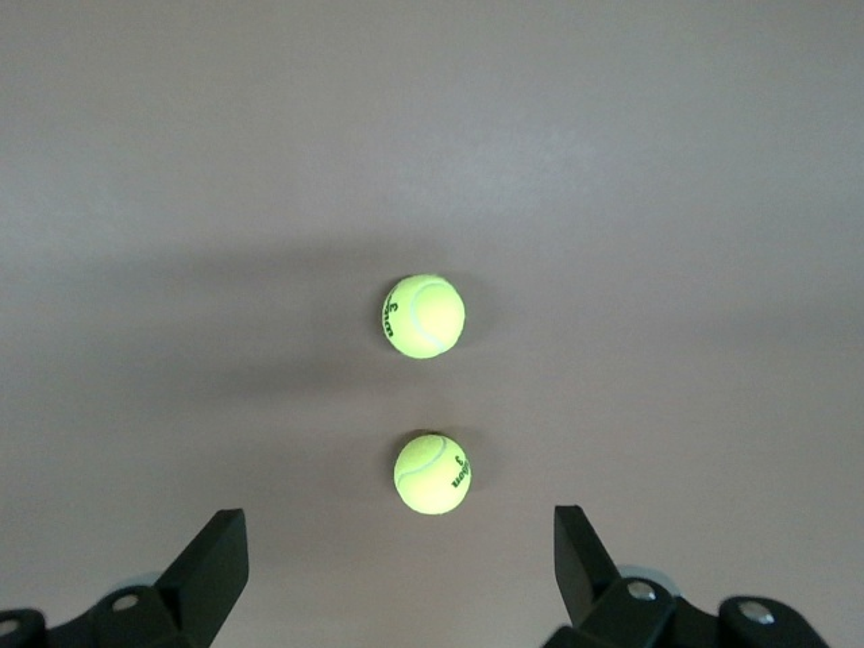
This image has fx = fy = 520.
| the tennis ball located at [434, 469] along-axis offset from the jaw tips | 10.6 inches |
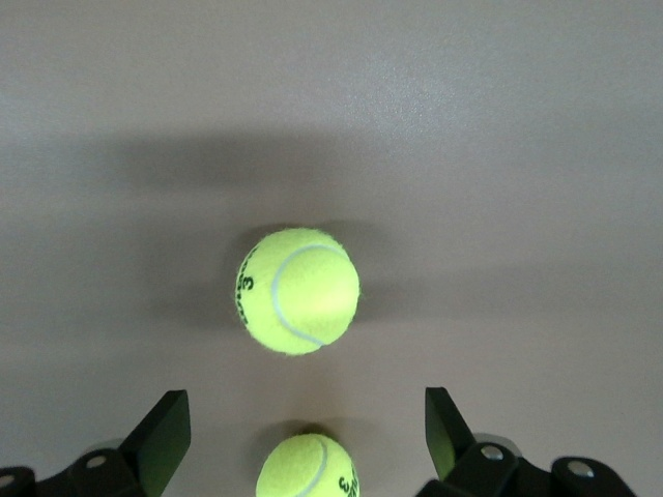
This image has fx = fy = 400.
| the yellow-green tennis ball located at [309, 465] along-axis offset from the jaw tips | 3.0 inches |
